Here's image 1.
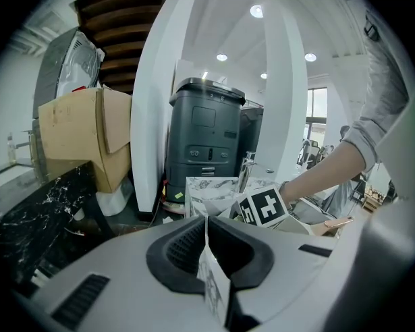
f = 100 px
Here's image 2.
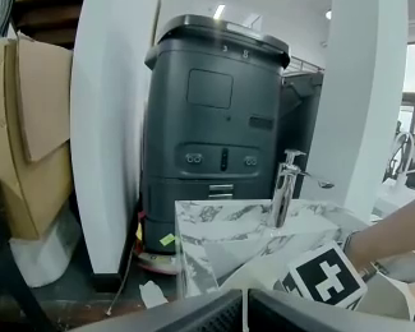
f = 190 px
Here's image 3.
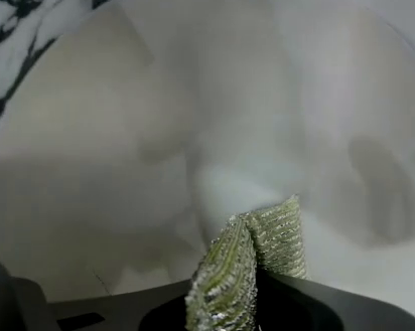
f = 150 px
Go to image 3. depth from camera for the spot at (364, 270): 7.6 centimetres
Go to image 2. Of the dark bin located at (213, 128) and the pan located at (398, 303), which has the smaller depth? the pan
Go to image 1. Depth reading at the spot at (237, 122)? 77.4 centimetres
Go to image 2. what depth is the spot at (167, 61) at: 68.2 centimetres
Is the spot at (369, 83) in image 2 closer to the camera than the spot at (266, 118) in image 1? yep
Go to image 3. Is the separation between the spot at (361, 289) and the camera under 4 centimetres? nope
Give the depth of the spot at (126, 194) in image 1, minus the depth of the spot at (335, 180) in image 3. 75.8 centimetres
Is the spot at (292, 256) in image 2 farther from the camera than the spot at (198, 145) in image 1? nope
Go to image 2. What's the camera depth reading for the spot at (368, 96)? 49.4 centimetres
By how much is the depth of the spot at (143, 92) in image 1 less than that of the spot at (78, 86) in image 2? 9.9 centimetres
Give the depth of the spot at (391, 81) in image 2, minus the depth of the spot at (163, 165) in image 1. -76.2 centimetres
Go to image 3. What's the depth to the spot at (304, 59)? 9.8 centimetres
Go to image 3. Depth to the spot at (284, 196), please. 10.8 centimetres
